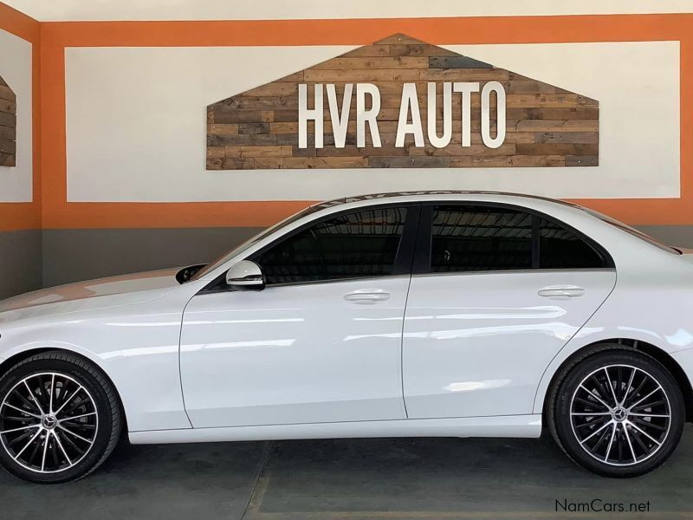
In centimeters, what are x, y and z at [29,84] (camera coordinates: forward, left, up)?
(779, 308, 171)

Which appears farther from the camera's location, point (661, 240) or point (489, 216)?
point (661, 240)

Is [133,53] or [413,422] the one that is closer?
[413,422]

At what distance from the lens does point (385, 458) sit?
15.3 ft

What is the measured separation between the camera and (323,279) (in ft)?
14.1

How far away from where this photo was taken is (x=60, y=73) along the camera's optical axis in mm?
7988

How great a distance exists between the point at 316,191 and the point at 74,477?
4.20 m

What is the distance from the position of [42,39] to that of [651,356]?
6.51 meters

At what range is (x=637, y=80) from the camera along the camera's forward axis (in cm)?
773

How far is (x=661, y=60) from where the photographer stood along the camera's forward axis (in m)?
7.70

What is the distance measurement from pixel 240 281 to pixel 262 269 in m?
0.17

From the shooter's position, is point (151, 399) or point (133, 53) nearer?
point (151, 399)

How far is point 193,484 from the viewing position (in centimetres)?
429

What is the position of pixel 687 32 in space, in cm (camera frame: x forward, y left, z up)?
(768, -327, 218)

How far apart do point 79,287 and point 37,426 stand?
95 centimetres

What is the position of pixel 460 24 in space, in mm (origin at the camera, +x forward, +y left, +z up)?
(7773, -1107, 2286)

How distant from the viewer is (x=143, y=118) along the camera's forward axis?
26.1 feet

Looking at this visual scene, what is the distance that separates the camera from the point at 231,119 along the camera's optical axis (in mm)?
7895

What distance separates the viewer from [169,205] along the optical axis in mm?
7949

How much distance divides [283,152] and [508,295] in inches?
162

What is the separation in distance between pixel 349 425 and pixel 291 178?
4032 millimetres
